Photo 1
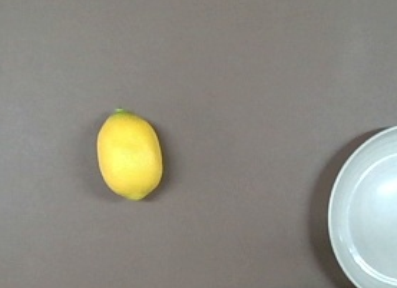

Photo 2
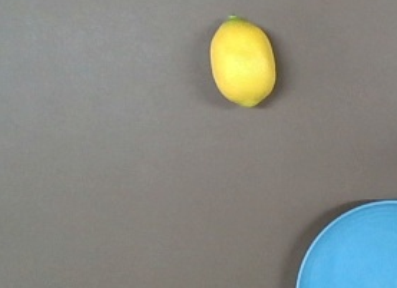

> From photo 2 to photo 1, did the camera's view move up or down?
up
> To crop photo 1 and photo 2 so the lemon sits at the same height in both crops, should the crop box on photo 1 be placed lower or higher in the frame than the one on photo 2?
lower
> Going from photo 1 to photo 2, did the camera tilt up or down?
down
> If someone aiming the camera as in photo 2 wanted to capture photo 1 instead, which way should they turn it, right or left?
right
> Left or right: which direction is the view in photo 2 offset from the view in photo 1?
left
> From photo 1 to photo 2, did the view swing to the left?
yes
